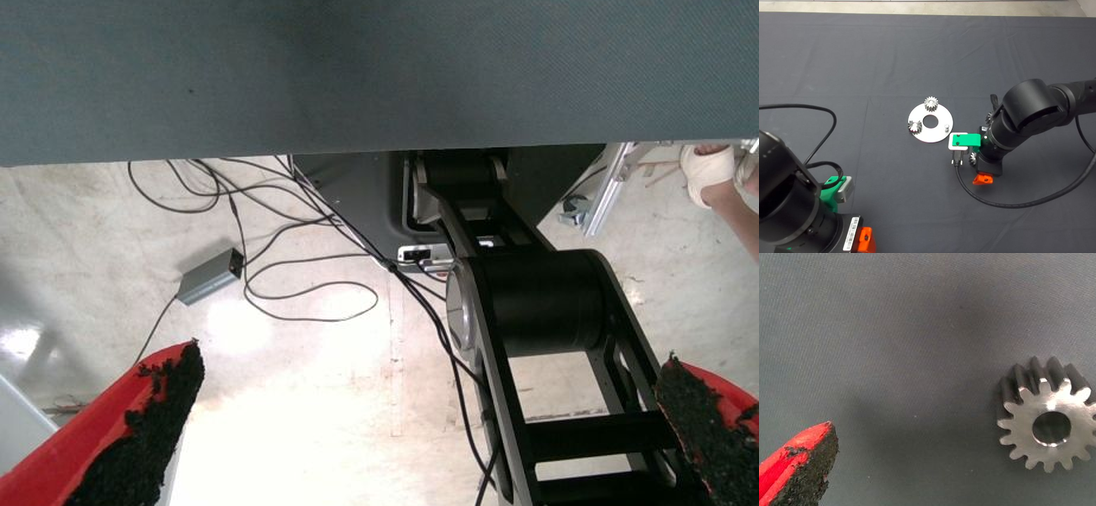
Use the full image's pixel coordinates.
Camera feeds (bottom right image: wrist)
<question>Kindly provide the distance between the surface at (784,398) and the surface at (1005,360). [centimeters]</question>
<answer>Somewhere around 9.8 centimeters.</answer>
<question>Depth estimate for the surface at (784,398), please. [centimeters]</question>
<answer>About 14.7 centimeters from the camera.</answer>
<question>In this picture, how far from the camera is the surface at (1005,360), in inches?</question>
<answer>Approximately 4.9 inches.</answer>
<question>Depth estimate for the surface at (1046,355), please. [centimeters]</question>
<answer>It's about 12.0 centimeters away.</answer>
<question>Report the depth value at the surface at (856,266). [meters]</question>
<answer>It's about 0.117 meters away.</answer>
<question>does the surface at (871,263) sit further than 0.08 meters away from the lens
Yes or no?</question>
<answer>Yes.</answer>
